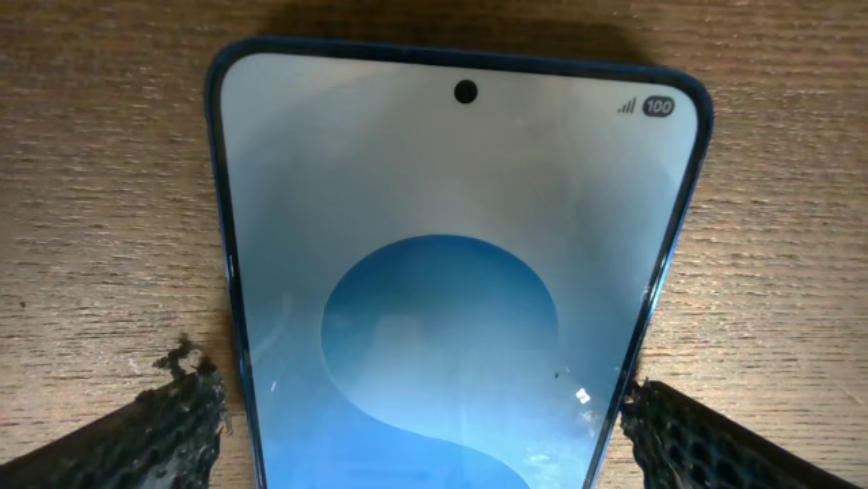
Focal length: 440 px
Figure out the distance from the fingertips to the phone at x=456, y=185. 50 mm
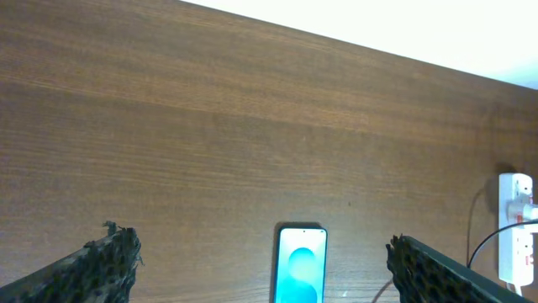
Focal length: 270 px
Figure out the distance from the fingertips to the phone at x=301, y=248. 321 mm
